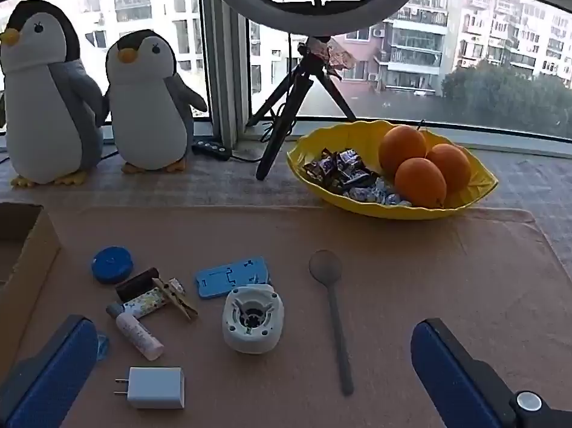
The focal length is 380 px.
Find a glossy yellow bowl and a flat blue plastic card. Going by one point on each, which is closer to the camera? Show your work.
Glossy yellow bowl: at (469, 203), depth ~ 46.3 cm
Flat blue plastic card: at (231, 276), depth ~ 40.1 cm
Compare the depths: 40.1 < 46.3
Closer: flat blue plastic card
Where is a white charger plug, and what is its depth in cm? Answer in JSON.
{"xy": [156, 387], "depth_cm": 28.6}
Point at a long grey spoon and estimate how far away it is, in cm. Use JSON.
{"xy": [336, 323], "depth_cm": 35.4}
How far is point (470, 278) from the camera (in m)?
0.386
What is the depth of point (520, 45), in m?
0.511
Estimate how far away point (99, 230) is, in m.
0.470
